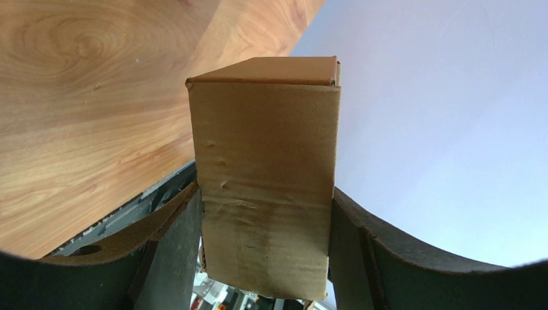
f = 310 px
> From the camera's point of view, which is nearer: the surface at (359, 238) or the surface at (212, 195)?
The surface at (359, 238) sits closer.
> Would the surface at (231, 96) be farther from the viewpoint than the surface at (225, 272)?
No
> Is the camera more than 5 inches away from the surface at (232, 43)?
Yes
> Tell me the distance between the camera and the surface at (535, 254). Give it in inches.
Maybe 29.2 inches.
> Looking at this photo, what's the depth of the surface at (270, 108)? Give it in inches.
4.5 inches from the camera.
